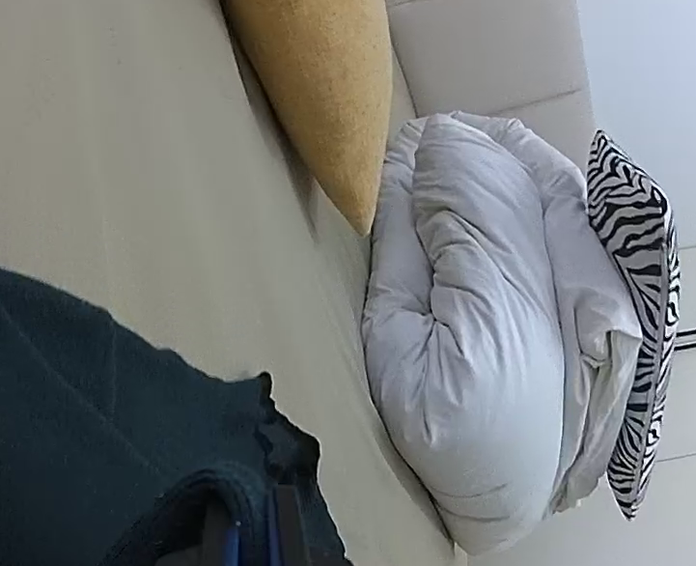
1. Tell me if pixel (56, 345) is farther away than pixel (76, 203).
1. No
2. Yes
1
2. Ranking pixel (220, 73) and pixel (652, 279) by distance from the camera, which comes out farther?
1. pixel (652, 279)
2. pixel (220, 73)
1
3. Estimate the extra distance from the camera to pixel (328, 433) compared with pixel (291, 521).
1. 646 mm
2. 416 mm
2
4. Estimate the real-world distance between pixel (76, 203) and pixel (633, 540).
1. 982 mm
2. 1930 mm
2
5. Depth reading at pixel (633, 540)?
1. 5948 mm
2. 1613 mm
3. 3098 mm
2
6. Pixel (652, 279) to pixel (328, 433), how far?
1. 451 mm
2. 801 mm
1
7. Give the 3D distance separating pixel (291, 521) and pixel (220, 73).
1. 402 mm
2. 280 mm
1
